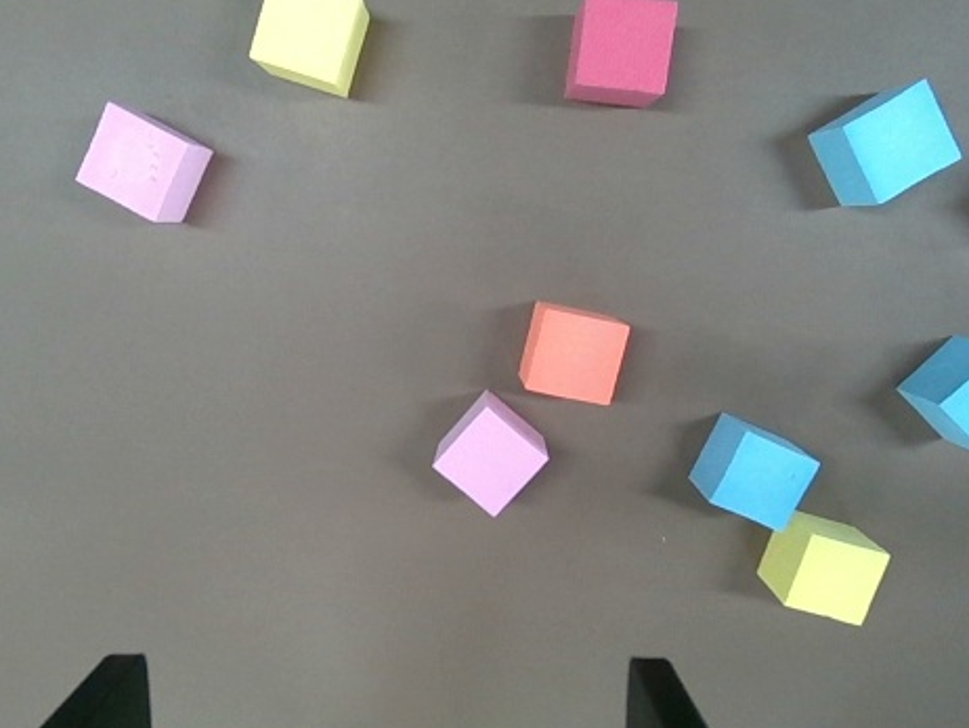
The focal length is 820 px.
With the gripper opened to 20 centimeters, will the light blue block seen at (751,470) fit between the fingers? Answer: Yes
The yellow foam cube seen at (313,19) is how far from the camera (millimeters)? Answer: 538 millimeters
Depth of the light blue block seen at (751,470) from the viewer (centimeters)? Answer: 59 centimeters
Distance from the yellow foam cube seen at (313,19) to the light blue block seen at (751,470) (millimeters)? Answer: 441 millimeters
